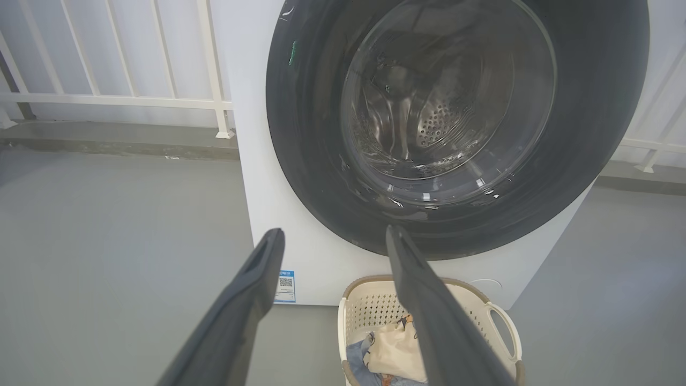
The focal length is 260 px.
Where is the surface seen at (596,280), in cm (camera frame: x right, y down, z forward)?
(72.0, 27.2, 72.8)

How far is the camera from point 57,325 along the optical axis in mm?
497

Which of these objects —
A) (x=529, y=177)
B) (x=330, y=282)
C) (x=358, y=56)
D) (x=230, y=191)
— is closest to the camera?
(x=358, y=56)

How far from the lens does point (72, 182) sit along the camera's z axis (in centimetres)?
90.3

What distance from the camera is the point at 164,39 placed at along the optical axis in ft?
3.081

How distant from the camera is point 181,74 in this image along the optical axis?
101.2cm

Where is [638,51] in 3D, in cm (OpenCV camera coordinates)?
(34.1, -15.6, 28.6)

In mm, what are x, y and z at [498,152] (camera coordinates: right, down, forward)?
(246, -53, 420)

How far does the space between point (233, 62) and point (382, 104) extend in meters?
0.213

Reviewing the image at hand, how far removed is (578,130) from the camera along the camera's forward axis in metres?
0.356

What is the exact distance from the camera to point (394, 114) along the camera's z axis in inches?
16.27

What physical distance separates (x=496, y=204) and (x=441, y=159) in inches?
4.33

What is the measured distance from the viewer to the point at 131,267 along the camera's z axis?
2.097 ft

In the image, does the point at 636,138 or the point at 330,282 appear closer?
the point at 330,282

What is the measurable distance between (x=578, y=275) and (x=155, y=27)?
1.592m

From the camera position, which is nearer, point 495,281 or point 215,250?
point 495,281

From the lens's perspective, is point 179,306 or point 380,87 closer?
point 380,87

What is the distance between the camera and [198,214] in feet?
2.750

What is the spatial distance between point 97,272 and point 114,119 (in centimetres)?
83.1

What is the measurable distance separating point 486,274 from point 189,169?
1.084m

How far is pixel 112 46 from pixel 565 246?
1737 millimetres

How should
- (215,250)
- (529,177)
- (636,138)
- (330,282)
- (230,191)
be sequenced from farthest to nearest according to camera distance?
(636,138) > (230,191) > (215,250) > (330,282) > (529,177)

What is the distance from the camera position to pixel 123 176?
96.3 centimetres
